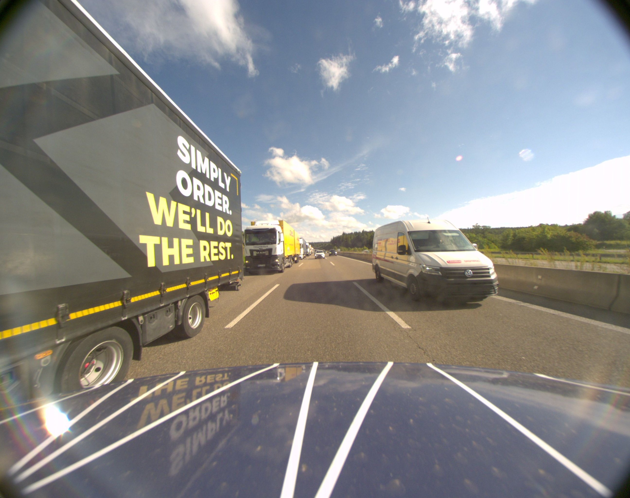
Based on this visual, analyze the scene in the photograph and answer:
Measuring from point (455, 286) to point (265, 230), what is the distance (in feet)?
38.6

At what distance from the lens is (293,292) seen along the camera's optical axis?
29.7ft

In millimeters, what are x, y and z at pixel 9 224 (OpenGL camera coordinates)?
(-2229, 193, -1608)

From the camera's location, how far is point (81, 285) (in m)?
2.08

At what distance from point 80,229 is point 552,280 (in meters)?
9.91

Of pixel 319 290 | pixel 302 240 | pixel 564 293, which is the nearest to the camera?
pixel 564 293

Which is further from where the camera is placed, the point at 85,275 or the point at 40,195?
the point at 85,275

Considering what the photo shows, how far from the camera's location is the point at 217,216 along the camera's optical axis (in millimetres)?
5047

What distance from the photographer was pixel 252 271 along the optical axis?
15.1 m

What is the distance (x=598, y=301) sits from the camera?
524 centimetres

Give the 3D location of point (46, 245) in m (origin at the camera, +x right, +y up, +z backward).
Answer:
(-2.21, 0.05, -1.82)

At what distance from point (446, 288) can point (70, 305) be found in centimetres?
756

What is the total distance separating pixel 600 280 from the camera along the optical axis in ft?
17.2

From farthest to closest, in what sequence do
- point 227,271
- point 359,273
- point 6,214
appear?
1. point 359,273
2. point 227,271
3. point 6,214

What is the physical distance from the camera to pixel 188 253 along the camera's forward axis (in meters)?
3.87

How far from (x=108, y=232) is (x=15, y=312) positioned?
1.02 meters

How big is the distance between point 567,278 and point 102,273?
380 inches

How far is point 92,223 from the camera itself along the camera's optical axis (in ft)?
7.30

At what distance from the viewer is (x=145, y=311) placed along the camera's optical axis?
2891 mm

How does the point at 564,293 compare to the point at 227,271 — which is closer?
the point at 227,271

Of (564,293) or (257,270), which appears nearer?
(564,293)

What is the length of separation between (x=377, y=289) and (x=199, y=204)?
284 inches

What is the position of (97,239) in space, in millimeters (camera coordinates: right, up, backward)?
(-2227, 125, -2248)
